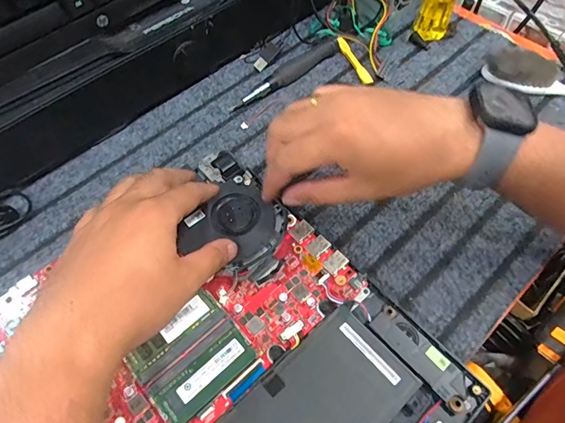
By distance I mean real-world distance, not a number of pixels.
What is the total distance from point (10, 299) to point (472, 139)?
1.149ft

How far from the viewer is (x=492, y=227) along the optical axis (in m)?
0.348

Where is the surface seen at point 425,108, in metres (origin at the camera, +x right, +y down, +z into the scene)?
(0.092, -0.066, 0.261)

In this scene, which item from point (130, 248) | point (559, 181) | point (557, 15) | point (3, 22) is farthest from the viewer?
point (557, 15)

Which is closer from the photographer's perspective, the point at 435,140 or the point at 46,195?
the point at 435,140

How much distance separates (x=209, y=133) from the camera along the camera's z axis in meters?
0.413

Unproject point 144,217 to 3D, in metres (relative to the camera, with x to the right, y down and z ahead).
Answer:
(-0.079, 0.004, 0.233)

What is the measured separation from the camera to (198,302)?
30.0cm

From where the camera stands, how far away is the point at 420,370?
27.1 cm

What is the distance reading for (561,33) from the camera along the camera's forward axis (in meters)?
0.871

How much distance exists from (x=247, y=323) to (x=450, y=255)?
175 millimetres

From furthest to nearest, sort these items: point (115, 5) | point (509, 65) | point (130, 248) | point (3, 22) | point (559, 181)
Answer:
point (509, 65) → point (115, 5) → point (3, 22) → point (559, 181) → point (130, 248)

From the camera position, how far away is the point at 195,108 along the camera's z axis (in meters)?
0.432

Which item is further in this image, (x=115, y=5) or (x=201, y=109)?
(x=201, y=109)

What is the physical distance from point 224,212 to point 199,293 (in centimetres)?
7.0

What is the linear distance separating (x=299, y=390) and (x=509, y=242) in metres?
0.213

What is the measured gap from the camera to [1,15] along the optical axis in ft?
1.010

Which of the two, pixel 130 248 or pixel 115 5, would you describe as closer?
pixel 130 248

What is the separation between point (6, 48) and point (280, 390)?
331mm

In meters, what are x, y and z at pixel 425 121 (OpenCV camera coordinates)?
(0.089, -0.056, 0.254)

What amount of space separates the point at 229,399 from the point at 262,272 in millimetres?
90

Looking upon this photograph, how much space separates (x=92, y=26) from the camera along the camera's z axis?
1.146 feet

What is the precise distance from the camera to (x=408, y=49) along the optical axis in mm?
463
